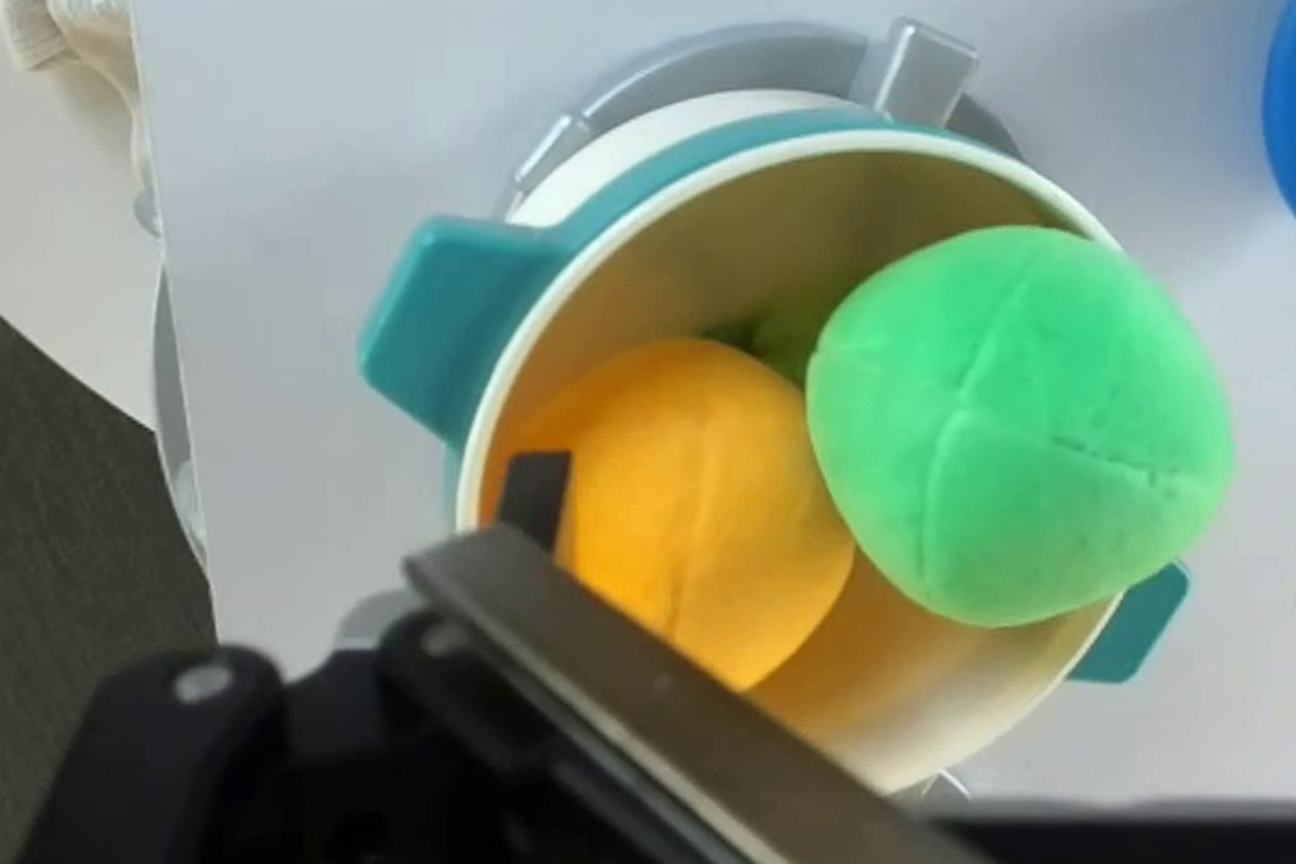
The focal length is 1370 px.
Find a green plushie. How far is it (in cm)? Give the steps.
Location: (1019, 434)
Endpoints: (939, 242), (1097, 600)
Span in the image = √((1097 - 939)² + (600 - 242)²) = 391 px
Actual span ≈ 5.8 cm
Depth = focal length · actual span / span in the image = 1370 · 5.8 / 391 = 20.3 cm
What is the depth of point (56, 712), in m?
1.581
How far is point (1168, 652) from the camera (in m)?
0.372
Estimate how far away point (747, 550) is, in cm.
22.3
